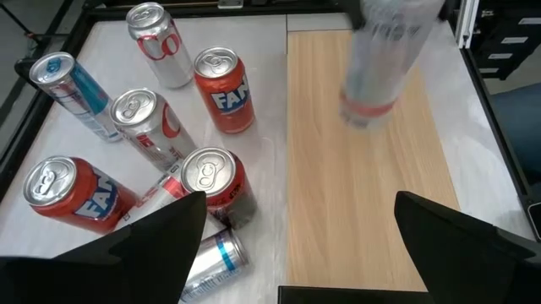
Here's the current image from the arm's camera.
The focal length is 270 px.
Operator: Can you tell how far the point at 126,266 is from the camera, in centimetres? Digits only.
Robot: 5.9
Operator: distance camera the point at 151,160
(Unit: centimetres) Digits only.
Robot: 35.8
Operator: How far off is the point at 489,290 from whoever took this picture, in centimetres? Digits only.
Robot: 6.5
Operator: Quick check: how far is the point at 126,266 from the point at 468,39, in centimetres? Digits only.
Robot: 61.1
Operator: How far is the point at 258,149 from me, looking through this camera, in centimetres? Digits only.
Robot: 41.6
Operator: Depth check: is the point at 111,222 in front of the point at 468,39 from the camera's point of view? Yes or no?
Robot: Yes.
